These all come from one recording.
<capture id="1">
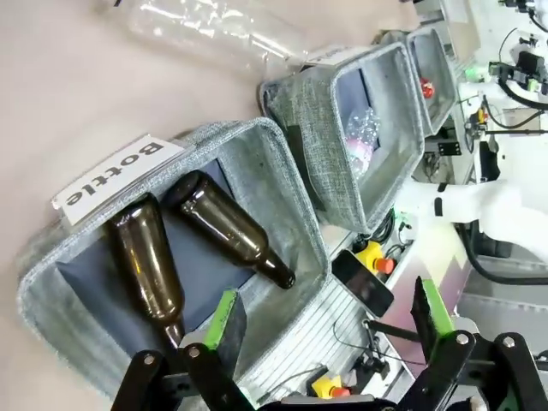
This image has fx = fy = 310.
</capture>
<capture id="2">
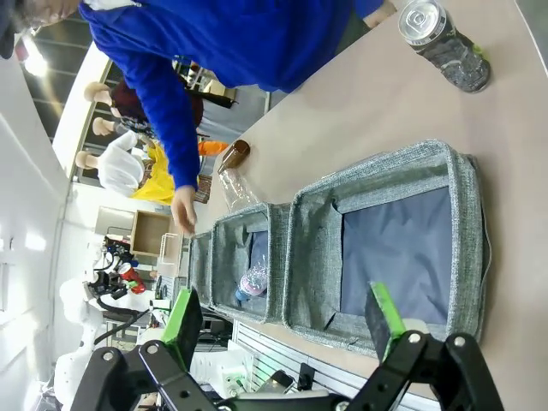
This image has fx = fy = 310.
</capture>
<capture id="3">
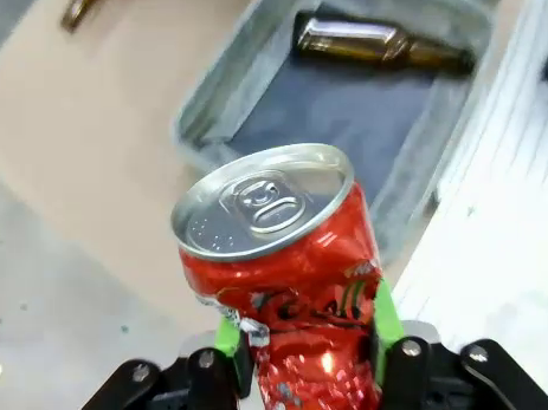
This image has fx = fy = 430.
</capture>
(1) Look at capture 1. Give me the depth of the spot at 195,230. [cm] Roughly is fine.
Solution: approximately 31 centimetres
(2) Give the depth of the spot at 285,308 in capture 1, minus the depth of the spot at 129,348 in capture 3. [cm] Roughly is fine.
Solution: -92 centimetres
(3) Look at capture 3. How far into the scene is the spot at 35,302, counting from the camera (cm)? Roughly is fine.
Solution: approximately 134 centimetres
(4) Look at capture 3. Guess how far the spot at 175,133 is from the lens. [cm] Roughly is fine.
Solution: approximately 35 centimetres
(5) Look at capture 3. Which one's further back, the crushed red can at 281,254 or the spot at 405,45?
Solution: the spot at 405,45
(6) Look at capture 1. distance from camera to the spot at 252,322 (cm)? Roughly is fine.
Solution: approximately 37 centimetres
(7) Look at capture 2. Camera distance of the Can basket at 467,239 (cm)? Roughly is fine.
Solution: approximately 25 centimetres
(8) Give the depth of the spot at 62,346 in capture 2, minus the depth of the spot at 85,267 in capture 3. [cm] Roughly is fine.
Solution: 262 centimetres
